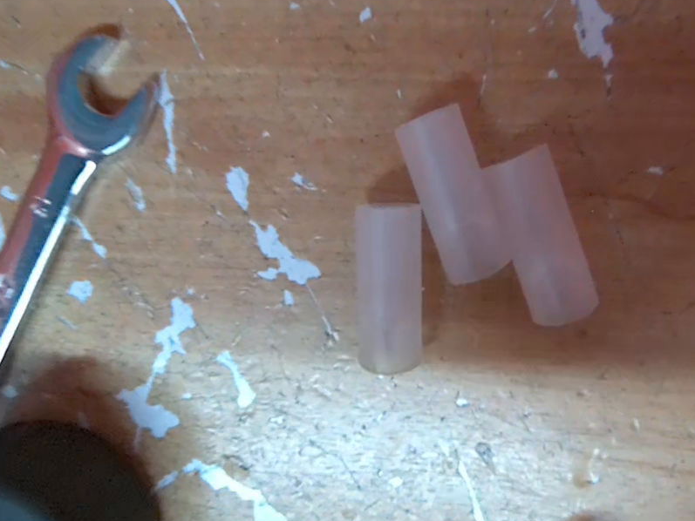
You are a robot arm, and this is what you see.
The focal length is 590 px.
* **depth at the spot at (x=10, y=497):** 13.9 centimetres.
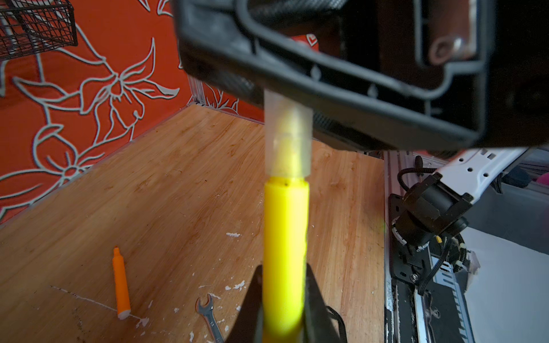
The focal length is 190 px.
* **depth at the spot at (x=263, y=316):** 7.0 centimetres.
